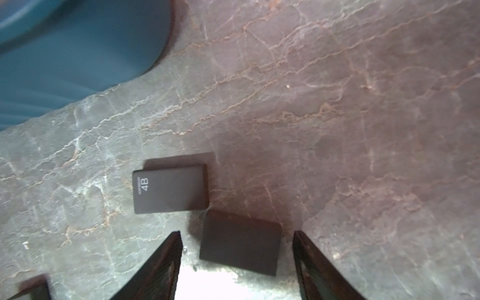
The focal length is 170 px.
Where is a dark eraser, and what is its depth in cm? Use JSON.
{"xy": [240, 241], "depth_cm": 9.5}
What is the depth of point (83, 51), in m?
0.071
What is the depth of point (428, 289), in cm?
9.3
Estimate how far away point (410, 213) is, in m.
0.096
